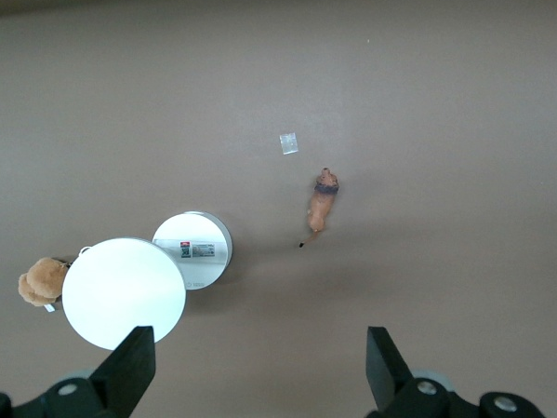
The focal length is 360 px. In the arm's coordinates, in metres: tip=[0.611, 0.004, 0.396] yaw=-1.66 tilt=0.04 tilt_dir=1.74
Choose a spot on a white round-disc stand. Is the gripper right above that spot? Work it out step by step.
White round-disc stand: pixel (193, 249)
Where the gripper would land: (289, 212)
Offset right in the picture ≈ -0.144 m
Offset up in the picture ≈ -0.049 m
Picture right, in the arm's axes = (cos(yaw), sin(yaw)) = (cos(-1.66), sin(-1.66)) = (-0.089, -0.996)
Picture up, in the arm's axes = (-sin(yaw), cos(yaw)) = (0.996, -0.089)
Move = offset right · picture right + offset up · picture up = -0.144 · (-0.089, -0.996) + (-0.049) · (0.996, -0.089) = (-0.036, 0.148) m
Target = tip + move = (0.611, 0.004) + (-0.036, 0.148) = (0.575, 0.152) m
Length of the move = √((-0.036)² + 0.148²) = 0.152 m
Lined up (within 0.02 m)? 0.152 ≥ 0.02, so no
